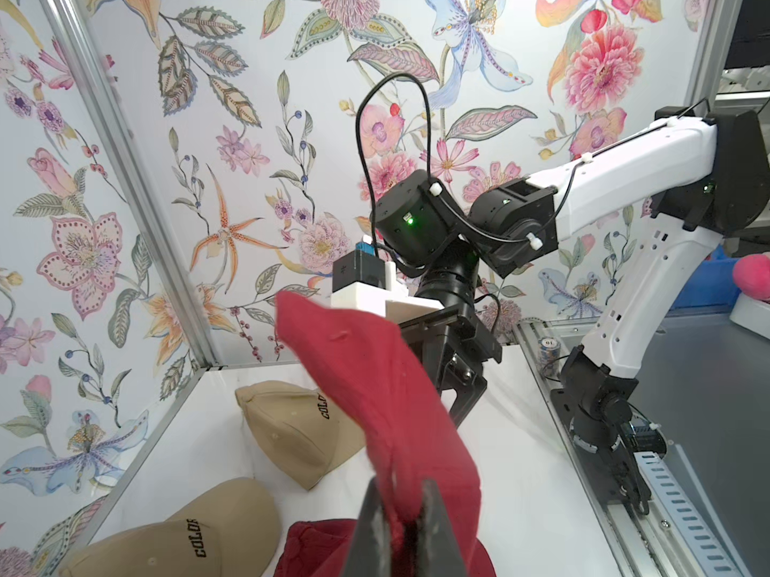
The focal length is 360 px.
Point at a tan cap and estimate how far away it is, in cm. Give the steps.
Location: (309, 436)
Edge pixels: (263, 381), (335, 467)
Size in pixels = √((335 − 263)² + (467 − 381)²) = 112 px
Actual size ≈ 17.3 cm
Distance = focal length × actual size ÷ size in pixels = 360 × 17.3 ÷ 112 = 55.6 cm
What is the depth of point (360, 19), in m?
0.590
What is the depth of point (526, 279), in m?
0.805
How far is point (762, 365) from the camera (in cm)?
66.5
